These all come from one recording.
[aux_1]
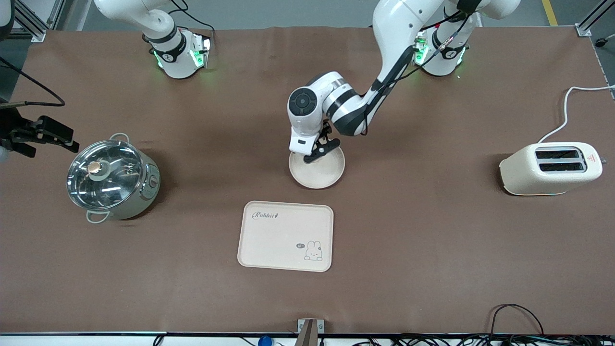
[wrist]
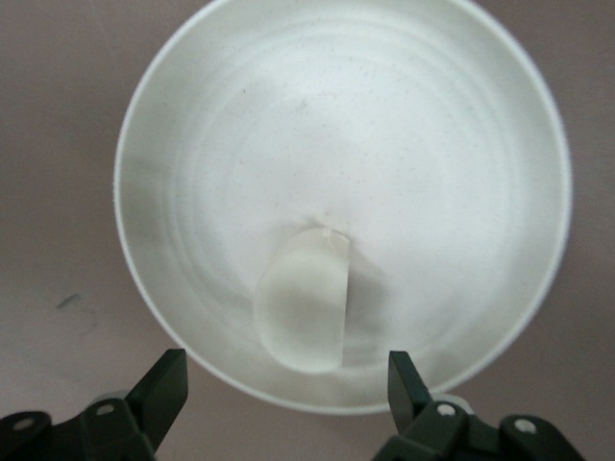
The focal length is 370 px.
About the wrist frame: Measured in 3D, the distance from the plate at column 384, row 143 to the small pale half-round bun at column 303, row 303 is 8 centimeters.
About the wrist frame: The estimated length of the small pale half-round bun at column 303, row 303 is 7 centimeters.
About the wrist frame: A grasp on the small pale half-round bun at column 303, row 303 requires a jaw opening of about 4 centimeters.
